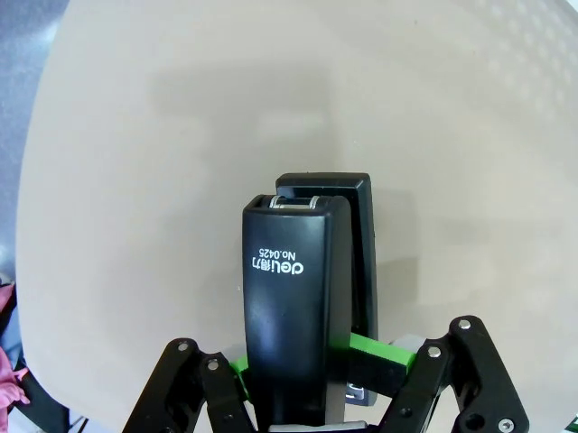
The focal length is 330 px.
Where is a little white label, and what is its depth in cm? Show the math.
Location: (272, 261)
Opposite edges: (252, 258), (301, 264)
Size in the image = sqrt((301 - 252)^2 + (264 - 258)^2) = 49 px
True size ≈ 1.4 cm
Distance = focal length * true size / size in the image = 330 * 1.4 / 49 = 9.4 cm
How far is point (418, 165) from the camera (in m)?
0.147
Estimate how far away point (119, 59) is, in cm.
12.8
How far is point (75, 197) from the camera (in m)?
0.150
